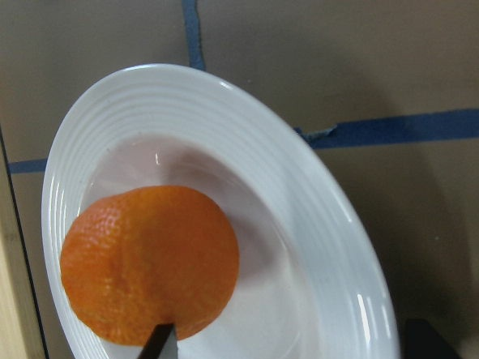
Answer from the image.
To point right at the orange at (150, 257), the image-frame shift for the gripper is up.
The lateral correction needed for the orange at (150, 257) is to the left.
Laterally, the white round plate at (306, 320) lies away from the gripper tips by 0.3 inches right.
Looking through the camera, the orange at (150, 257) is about 5.5 inches away.
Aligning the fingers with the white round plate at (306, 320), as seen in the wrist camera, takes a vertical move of 0.2 inches up.
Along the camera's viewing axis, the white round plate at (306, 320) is 6.3 inches out.
